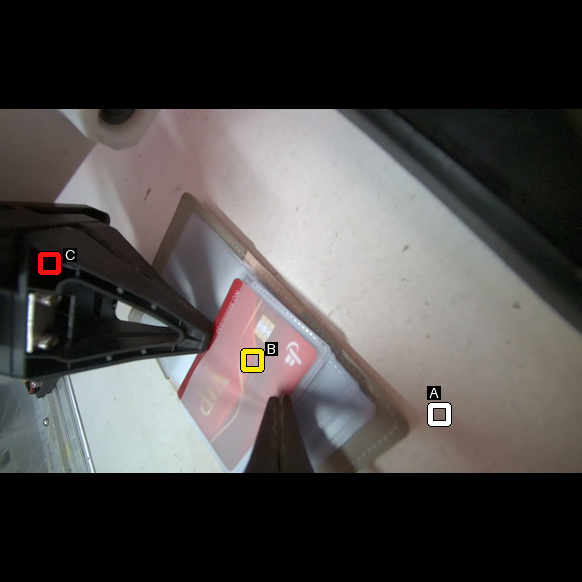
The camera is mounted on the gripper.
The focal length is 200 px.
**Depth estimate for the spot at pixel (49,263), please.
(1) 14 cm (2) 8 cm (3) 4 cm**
(2) 8 cm

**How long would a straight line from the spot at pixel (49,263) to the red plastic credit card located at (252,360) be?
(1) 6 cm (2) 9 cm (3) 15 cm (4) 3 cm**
(2) 9 cm

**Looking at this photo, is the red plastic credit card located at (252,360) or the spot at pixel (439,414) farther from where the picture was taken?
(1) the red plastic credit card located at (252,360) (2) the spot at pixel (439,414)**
(1) the red plastic credit card located at (252,360)

